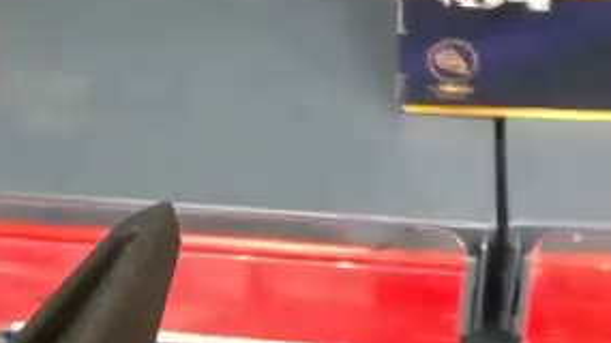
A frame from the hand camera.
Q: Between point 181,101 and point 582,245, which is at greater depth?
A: Point 181,101.
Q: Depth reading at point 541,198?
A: I'd say 8.6 inches.
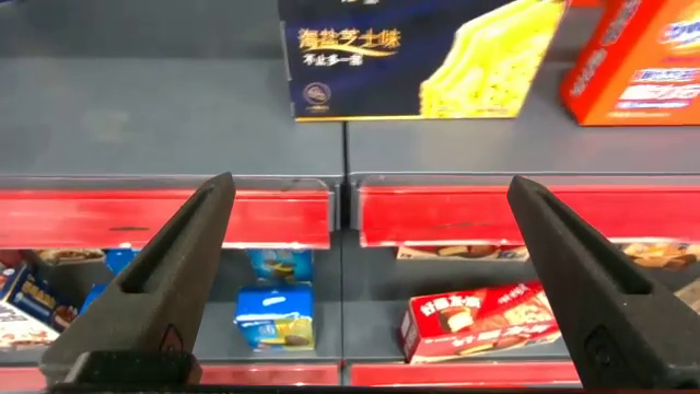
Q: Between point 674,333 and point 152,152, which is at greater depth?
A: Point 152,152.
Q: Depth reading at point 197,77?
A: I'd say 11.3 inches.
